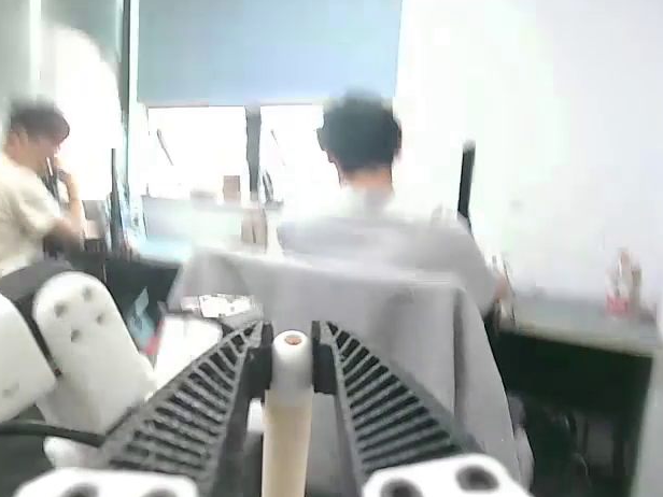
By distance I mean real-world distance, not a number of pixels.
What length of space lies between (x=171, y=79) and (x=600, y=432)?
8.560 feet

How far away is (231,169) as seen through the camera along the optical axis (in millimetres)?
2588

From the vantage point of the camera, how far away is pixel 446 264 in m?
0.776

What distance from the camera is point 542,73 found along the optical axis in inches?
72.80

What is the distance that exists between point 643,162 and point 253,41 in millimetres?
1827

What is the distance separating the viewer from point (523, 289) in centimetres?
193.2

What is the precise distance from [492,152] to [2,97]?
241.5 centimetres

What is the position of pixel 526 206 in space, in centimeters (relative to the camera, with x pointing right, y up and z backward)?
(75.6, 16.5, -190.8)

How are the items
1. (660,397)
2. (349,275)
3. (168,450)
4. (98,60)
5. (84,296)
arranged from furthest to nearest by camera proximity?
(98,60), (660,397), (349,275), (84,296), (168,450)

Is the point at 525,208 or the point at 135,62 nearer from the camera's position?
the point at 525,208

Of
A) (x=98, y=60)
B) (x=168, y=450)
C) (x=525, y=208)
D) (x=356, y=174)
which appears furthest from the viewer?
(x=98, y=60)

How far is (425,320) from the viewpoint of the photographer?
599mm

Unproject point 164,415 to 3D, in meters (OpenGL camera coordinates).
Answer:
(-0.031, -0.031, -0.090)

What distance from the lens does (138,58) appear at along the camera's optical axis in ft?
9.369

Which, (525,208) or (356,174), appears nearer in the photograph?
(356,174)

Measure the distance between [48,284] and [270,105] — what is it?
2413mm

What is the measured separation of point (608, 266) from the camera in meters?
1.785

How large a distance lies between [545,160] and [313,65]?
1.142 meters

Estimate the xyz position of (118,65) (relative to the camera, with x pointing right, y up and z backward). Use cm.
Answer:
(-123.7, 106.8, -282.6)

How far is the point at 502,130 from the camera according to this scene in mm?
1934

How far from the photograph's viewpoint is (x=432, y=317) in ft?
1.959

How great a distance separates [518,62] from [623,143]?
488mm

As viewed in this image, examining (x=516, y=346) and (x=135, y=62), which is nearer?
(x=516, y=346)
